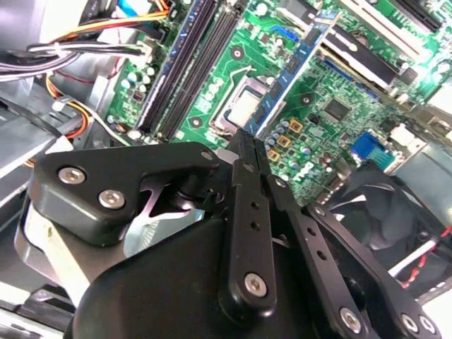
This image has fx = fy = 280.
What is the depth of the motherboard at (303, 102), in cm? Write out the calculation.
Real size ≈ 29.5 cm
Opposite edges: (111, 102), (428, 102)
Size in the image = 428 - 111 = 317 px
Distance = focal length * real size / size in the image = 280 * 29.5 / 317 = 26.1 cm
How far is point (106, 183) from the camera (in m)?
0.078
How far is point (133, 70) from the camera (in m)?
0.254
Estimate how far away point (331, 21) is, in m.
0.154
